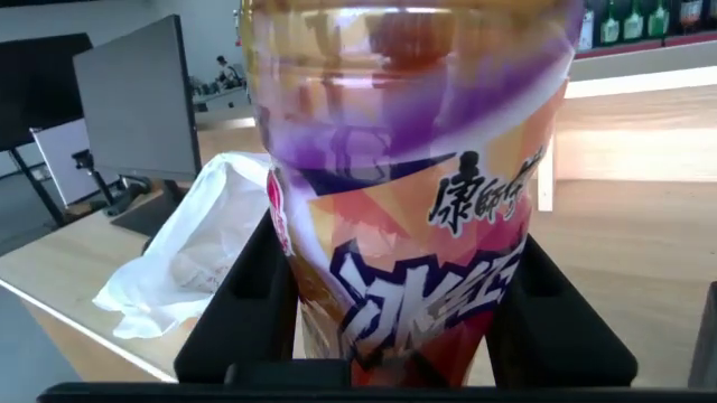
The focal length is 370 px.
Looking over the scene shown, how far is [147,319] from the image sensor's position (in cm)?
40.0

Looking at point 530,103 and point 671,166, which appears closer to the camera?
point 530,103

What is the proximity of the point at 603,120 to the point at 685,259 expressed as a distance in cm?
20.9

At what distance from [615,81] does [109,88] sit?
894 mm

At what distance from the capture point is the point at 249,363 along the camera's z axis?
0.198ft

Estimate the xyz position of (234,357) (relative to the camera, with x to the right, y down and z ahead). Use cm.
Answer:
(-2.2, 2.8, 6.5)

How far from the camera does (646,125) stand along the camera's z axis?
0.478 metres

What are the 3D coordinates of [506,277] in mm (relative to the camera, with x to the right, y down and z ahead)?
(33, 17, 80)

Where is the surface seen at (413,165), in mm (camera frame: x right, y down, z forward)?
(9, -6, 60)

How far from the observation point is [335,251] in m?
0.071

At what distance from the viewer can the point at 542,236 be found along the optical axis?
46.8cm

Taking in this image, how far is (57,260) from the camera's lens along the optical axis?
74.3cm

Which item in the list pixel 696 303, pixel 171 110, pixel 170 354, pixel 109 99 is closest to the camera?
pixel 696 303

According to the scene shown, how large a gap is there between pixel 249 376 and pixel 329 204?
3.1 centimetres

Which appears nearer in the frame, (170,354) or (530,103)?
(530,103)

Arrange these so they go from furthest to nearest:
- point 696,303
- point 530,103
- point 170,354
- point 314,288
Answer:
1. point 170,354
2. point 696,303
3. point 314,288
4. point 530,103

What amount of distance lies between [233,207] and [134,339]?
251mm

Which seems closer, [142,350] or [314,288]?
[314,288]

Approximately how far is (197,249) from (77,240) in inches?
16.77

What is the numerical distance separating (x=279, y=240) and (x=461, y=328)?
0.158 feet

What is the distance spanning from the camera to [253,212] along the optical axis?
656 millimetres

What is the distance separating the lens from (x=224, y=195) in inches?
24.86

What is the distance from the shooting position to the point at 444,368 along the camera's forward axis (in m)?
0.086
